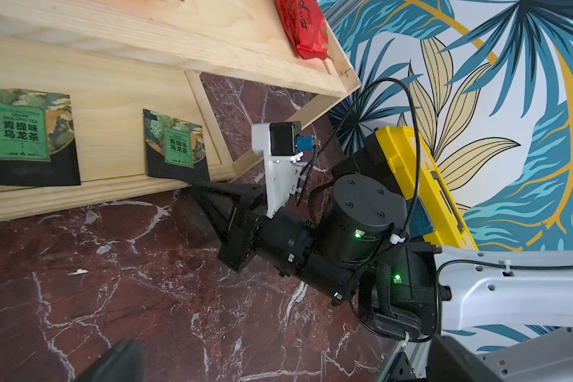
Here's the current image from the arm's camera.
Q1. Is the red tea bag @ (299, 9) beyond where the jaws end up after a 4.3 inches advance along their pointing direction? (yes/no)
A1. yes

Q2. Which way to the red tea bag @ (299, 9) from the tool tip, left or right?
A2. With the gripper as reference, the red tea bag @ (299, 9) sits to the right.

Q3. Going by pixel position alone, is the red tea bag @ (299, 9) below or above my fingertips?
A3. The red tea bag @ (299, 9) appears above the fingertips in the camera image.

